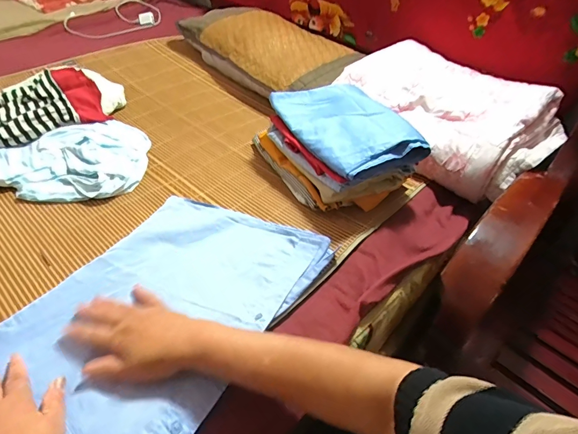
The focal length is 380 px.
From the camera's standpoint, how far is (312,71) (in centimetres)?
95.7

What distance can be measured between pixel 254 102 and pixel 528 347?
81.5 cm

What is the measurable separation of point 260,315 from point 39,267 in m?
0.33

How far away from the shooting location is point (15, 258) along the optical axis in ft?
1.83

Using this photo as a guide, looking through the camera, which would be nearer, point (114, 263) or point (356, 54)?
point (114, 263)

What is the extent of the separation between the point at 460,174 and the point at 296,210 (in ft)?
1.02

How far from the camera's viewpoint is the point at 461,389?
30.4 centimetres

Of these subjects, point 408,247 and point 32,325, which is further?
point 408,247

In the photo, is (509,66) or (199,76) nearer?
(509,66)

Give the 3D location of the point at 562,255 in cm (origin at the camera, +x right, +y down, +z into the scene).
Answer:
(64.7, 9.2, 89.7)

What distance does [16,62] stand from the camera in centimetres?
106.7

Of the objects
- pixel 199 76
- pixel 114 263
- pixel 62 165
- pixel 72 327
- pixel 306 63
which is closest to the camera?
pixel 72 327

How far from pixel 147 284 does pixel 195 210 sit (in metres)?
0.17

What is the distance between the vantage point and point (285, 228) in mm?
645

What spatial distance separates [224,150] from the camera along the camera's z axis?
2.703 feet

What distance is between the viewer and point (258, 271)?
577 millimetres

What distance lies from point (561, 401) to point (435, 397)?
0.43 meters

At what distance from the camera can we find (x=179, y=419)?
0.40 meters

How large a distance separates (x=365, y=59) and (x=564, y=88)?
0.42 metres

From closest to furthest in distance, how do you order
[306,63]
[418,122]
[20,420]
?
[20,420]
[418,122]
[306,63]

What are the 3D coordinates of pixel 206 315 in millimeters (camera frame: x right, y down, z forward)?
(-112, 132, 509)

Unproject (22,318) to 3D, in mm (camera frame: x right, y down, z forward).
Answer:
(-333, 127, 474)

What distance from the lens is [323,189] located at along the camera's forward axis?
2.148 feet
